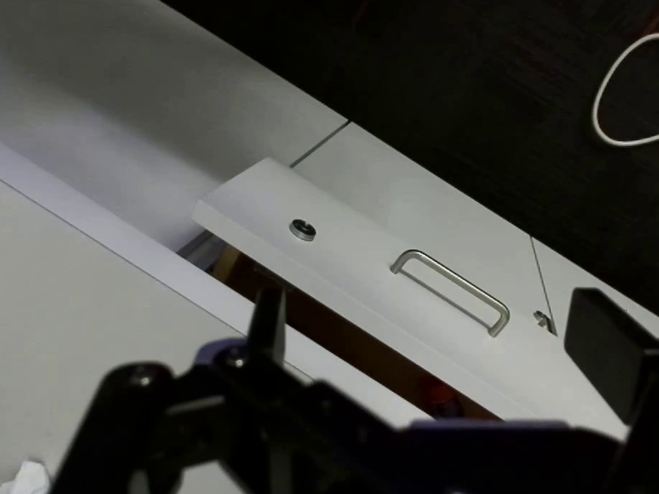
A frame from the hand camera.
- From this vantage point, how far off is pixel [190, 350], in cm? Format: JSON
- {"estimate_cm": 39.7}
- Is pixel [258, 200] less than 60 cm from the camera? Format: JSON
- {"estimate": true}
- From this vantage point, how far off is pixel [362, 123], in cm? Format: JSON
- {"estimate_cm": 117.4}
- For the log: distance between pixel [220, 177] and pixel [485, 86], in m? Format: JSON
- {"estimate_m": 0.725}
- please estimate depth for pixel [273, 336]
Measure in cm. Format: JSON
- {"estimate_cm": 12.9}
